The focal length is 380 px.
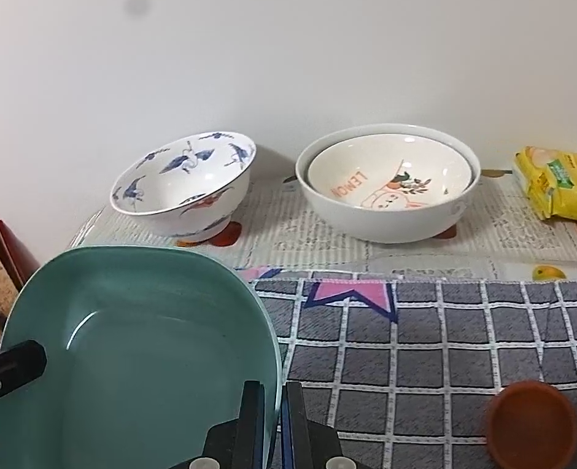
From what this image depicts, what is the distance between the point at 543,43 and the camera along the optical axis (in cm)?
35.7

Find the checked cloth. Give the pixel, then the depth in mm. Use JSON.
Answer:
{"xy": [418, 345], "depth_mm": 280}

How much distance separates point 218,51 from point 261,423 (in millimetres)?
449

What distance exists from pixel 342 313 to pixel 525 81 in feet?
1.272

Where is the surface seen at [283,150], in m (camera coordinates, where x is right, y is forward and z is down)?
(-0.006, 0.509, -0.115)

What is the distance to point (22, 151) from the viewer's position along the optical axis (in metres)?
0.534

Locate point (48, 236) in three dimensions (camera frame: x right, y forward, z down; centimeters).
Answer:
(-47.5, 64.7, -1.3)

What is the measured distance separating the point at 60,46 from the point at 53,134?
6.01 inches

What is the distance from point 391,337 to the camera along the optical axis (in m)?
0.292

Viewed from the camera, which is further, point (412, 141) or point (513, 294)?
point (412, 141)

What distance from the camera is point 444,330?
283 mm

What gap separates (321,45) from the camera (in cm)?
41.8

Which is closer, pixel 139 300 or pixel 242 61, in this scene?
pixel 139 300

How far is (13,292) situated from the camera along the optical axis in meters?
0.662

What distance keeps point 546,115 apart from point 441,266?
11.85 inches

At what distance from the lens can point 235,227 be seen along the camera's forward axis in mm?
455

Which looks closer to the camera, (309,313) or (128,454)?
(128,454)

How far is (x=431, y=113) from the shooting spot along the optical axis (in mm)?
449
